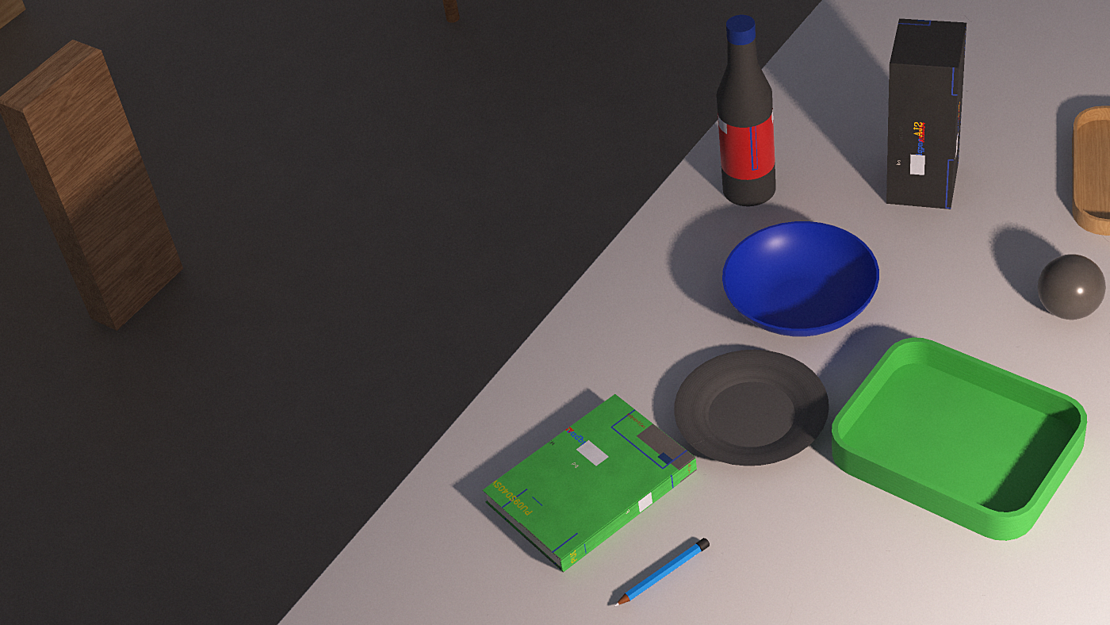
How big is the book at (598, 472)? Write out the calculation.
Real size ≈ 17.8 cm
Endpoints: (520, 533), (658, 427)
Size in pixels = √((658 - 520)² + (533 - 427)²) = 174 px
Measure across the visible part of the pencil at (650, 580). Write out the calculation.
Real size ≈ 10.9 cm
Endpoints: (614, 605), (708, 541)
Size in pixels = √((708 - 614)² + (605 - 541)²) = 114 px
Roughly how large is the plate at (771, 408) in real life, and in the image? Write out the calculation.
Real size ≈ 15.3 cm
Endpoints: (674, 408), (828, 408)
Size in pixels = 828 - 674 = 154 px
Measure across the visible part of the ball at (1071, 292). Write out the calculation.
Real size ≈ 6.5 cm
Endpoints: (1071, 254), (1071, 319)
Size in pixels = 319 - 254 = 65 px
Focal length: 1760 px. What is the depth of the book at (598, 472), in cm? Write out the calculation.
Distance = focal length · real size / size in pixels = 1760 · 17.8 / 174 = 180.0 cm
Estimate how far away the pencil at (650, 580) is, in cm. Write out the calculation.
Distance = focal length · real size / size in pixels = 1760 · 10.9 / 114 = 168.3 cm
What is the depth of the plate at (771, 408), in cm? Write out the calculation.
Distance = focal length · real size / size in pixels = 1760 · 15.3 / 154 = 174.9 cm
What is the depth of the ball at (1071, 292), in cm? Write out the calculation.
Distance = focal length · real size / size in pixels = 1760 · 6.5 / 65 = 176.0 cm
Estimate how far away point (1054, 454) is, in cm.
168.1
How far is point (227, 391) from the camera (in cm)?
301.9
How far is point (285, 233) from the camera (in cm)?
328.6
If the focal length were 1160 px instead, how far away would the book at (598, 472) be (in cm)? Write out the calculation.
Distance = focal length · real size / size in pixels = 1160 · 17.8 / 174 = 118.7 cm
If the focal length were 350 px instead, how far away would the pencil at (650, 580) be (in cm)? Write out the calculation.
Distance = focal length · real size / size in pixels = 350 · 10.9 / 114 = 33.5 cm
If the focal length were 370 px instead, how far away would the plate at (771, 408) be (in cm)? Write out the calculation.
Distance = focal length · real size / size in pixels = 370 · 15.3 / 154 = 36.8 cm
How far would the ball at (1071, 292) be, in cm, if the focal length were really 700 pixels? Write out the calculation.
Distance = focal length · real size / size in pixels = 700 · 6.5 / 65 = 70.0 cm
